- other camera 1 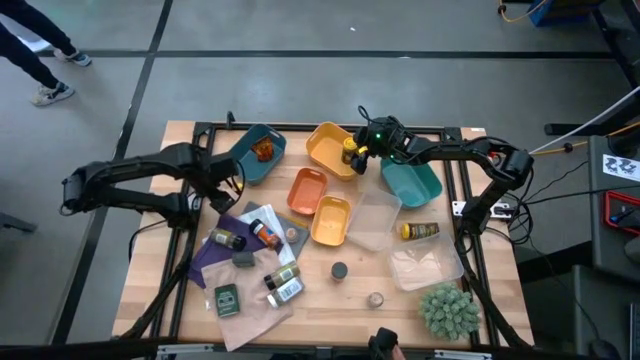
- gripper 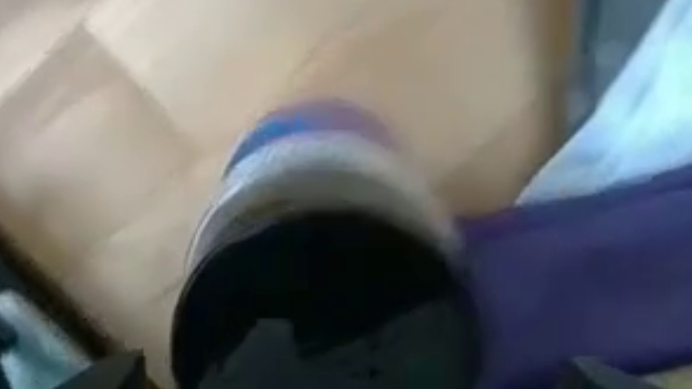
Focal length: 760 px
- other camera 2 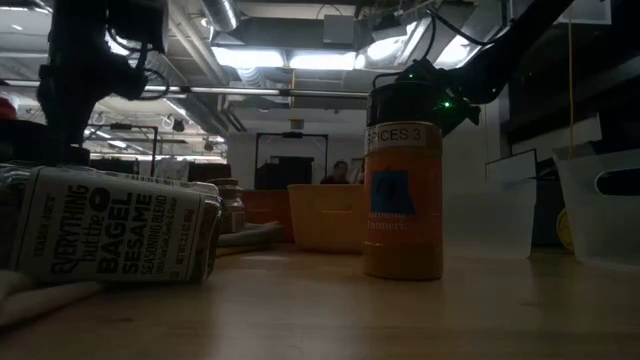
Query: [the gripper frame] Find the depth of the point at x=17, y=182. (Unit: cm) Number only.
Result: 21
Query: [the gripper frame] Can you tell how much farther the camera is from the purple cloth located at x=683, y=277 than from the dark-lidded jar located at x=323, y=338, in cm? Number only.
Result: 9
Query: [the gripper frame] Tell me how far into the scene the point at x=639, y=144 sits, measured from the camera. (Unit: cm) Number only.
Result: 19
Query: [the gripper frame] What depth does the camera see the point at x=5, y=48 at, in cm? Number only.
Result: 20
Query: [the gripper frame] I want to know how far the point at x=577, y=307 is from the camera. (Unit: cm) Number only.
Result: 20
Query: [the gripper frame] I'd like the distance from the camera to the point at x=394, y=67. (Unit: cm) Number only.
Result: 21
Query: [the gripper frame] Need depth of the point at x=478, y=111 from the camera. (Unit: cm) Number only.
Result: 21
